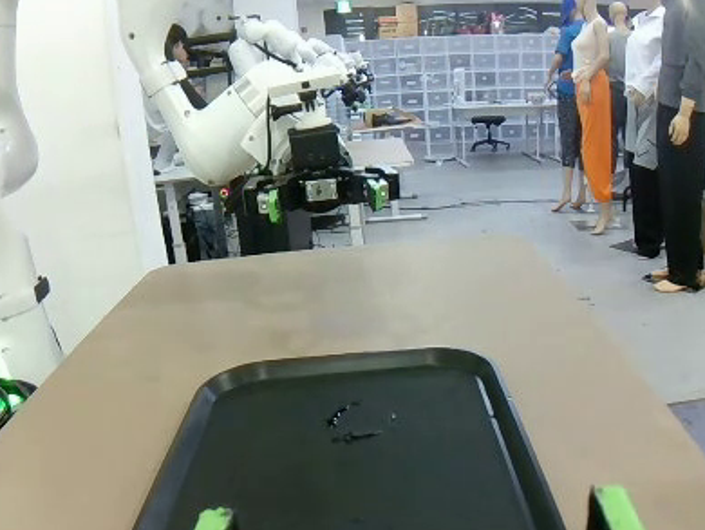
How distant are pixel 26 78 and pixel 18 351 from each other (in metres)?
1.284

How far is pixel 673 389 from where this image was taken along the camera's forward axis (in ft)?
7.352

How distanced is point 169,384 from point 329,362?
15.5 cm

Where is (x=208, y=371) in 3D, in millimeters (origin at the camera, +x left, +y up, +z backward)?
(138, -101, -615)

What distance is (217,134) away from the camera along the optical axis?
0.807 metres

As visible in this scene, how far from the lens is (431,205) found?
5176 mm

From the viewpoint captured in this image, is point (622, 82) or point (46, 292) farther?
point (622, 82)

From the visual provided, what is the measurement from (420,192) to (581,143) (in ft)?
4.754

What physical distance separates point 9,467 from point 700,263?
3.481 metres

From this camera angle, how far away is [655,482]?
0.364 meters

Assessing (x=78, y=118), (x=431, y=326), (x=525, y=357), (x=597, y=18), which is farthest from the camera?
(x=597, y=18)

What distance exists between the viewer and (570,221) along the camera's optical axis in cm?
461.2

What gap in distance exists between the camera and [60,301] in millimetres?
2005

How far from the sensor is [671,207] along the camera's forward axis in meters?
3.174

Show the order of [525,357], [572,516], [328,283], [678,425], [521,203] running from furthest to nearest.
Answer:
[521,203]
[328,283]
[525,357]
[678,425]
[572,516]

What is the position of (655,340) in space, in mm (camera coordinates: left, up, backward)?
(-1315, -315, -2645)

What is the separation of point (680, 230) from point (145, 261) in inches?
104.02

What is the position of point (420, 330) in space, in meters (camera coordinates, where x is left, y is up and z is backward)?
(-0.067, -0.064, -0.649)

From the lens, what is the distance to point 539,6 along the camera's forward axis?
227.98 inches

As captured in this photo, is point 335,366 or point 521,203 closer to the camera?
point 335,366

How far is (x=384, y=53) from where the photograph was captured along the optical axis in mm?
5878

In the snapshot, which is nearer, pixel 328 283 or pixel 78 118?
pixel 328 283

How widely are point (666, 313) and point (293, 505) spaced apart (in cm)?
295.6
